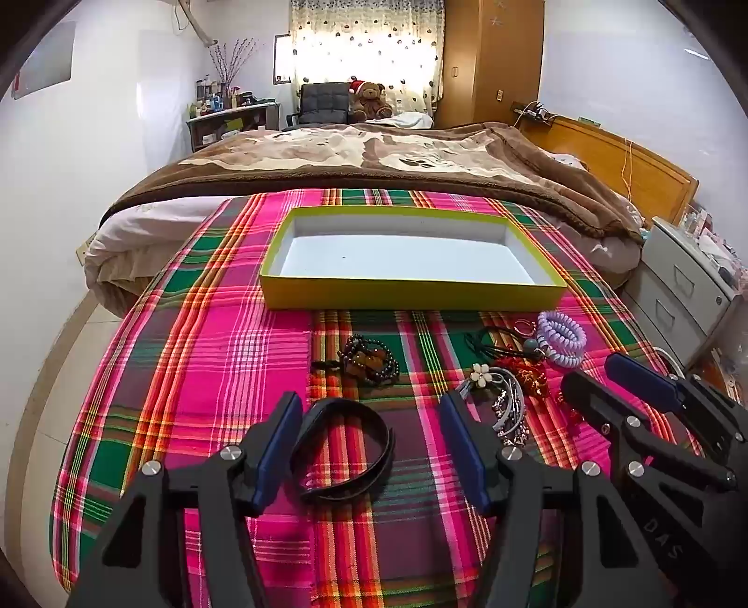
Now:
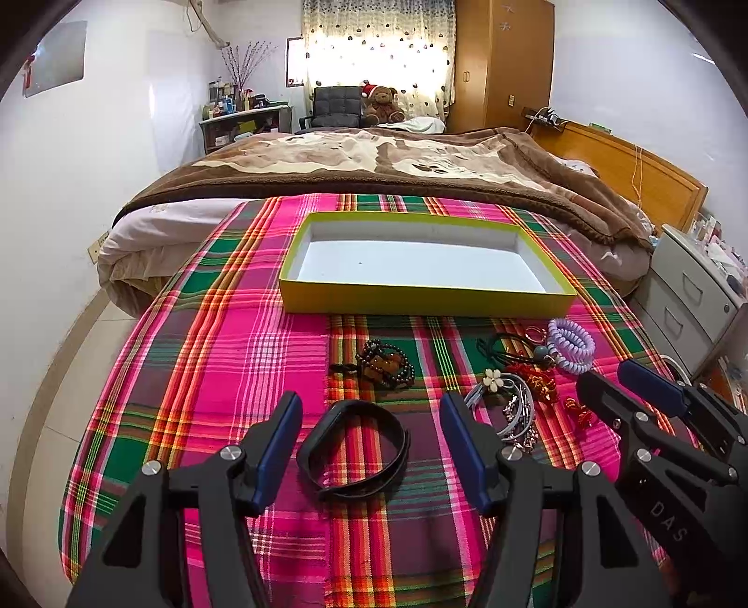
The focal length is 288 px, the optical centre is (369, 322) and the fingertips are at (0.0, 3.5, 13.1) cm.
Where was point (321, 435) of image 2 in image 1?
[303, 435]
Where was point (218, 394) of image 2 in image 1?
[199, 394]
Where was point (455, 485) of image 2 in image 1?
[443, 484]
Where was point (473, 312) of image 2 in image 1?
[461, 305]
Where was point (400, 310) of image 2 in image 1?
[385, 305]
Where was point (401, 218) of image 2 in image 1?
[387, 211]
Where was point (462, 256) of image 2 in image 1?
[450, 249]
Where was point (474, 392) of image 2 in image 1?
[462, 388]
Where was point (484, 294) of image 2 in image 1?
[472, 287]
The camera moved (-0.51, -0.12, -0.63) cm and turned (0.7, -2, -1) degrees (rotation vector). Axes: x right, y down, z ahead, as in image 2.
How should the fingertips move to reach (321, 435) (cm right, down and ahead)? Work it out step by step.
Same point in image 1: (303, 435)
Lens distortion: too large to triangulate
Estimated depth ≈ 14.9 cm
Right of the camera ≈ -2.6 cm
Down from the camera ≈ 6.3 cm
Offset = (right, down, depth) − fingertips = (-2.6, 6.3, 14.9) − (0.0, 3.5, 13.1) = (-2.6, 2.8, 1.8) cm
Between the fingers? no
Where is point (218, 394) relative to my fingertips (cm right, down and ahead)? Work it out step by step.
Same point in image 1: (199, 394)
Lens distortion: too large to triangulate
Estimated depth ≈ 17.9 cm
Right of the camera ≈ -10.7 cm
Down from the camera ≈ 5.1 cm
Offset = (right, down, depth) − fingertips = (-10.7, 5.1, 17.9) − (0.0, 3.5, 13.1) = (-10.7, 1.6, 4.8) cm
Between the fingers? no
